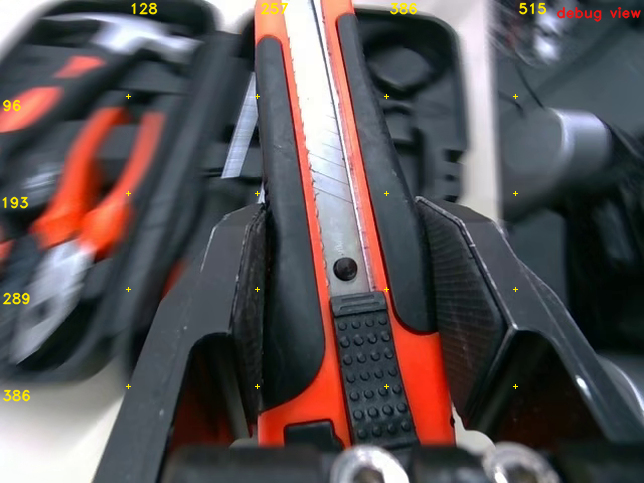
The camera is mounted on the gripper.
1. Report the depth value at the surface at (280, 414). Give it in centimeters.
Approx. 7.0 centimeters.
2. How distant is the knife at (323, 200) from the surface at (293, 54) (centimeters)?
Approx. 4.9 centimeters.
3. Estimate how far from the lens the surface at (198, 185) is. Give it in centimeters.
Approx. 19.1 centimeters.
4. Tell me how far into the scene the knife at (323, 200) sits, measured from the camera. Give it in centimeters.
Approx. 9.0 centimeters.
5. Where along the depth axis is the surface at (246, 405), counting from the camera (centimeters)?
Approx. 6.2 centimeters.
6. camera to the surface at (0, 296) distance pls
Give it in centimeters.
Approx. 16.8 centimeters.
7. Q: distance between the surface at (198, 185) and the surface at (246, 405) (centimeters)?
Approx. 14.7 centimeters.
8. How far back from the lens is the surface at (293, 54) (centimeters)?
Approx. 11.1 centimeters.
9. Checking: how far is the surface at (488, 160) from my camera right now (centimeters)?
Approx. 25.2 centimeters.
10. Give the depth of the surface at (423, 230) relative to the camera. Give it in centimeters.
Approx. 8.6 centimeters.
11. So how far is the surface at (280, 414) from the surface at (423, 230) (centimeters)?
Approx. 4.7 centimeters.
